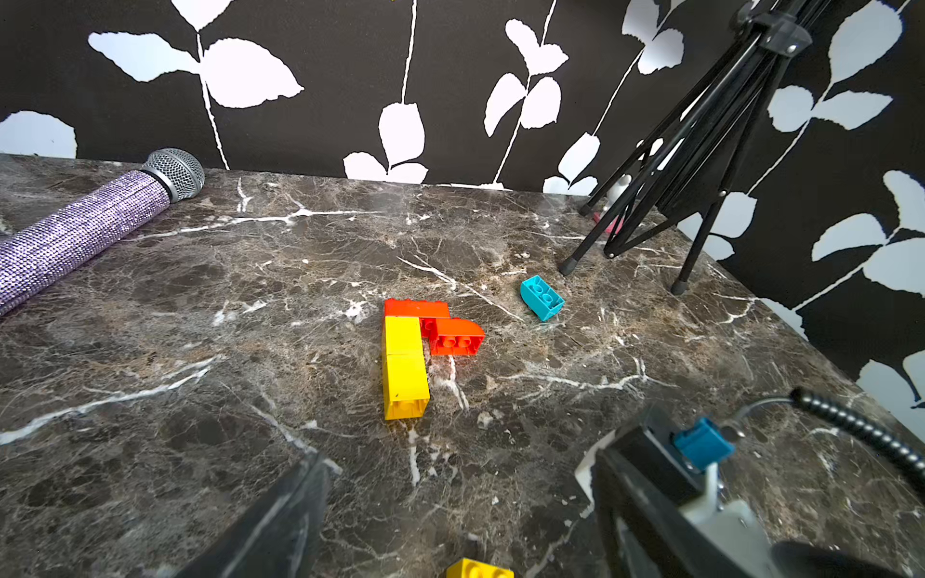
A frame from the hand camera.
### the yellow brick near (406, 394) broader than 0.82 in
yes

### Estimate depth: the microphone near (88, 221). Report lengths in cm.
Depth: 27.4 cm.

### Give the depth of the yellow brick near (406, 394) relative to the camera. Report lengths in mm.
Its depth is about 252 mm.

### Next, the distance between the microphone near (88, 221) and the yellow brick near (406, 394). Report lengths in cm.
Somewhere around 30.3 cm.

